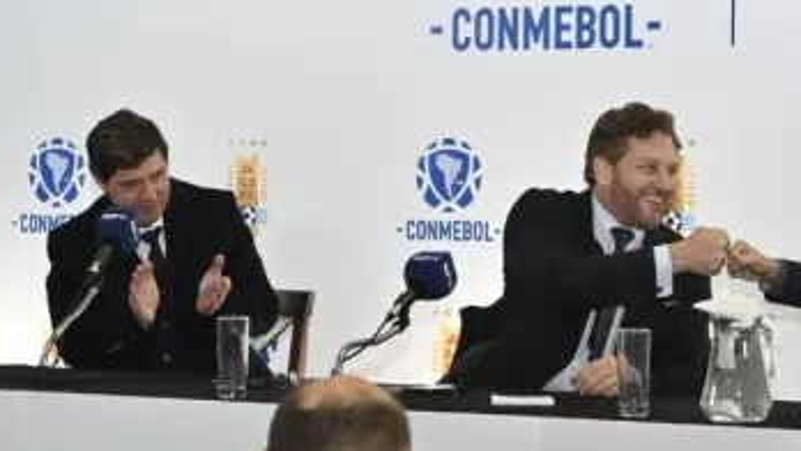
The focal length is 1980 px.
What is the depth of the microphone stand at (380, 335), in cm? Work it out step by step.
Edge pixels: (331, 375), (415, 299)
Real span across the line of sight ≈ 21.4 cm
Span in pixels = √((415 − 331)² + (375 − 299)²) = 113 px
Depth = focal length × real span ÷ span in pixels = 1980 × 21.4 ÷ 113 = 375.0 cm
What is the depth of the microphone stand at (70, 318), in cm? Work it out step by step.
Edge pixels: (99, 279), (43, 366)
Real span across the line of sight ≈ 21.3 cm
Span in pixels = √((99 − 43)² + (366 − 279)²) = 103 px
Depth = focal length × real span ÷ span in pixels = 1980 × 21.3 ÷ 103 = 409.5 cm
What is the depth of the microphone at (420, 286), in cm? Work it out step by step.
Edge pixels: (330, 371), (456, 268)
Real span across the line of sight ≈ 30.5 cm
Span in pixels = √((456 − 330)² + (371 − 268)²) = 163 px
Depth = focal length × real span ÷ span in pixels = 1980 × 30.5 ÷ 163 = 370.5 cm
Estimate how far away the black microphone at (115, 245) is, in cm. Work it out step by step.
Edge pixels: (113, 206), (100, 283)
Real span across the line of sight ≈ 16.5 cm
Span in pixels = √((113 − 100)² + (283 − 206)²) = 78 px
Depth = focal length × real span ÷ span in pixels = 1980 × 16.5 ÷ 78 = 418.8 cm
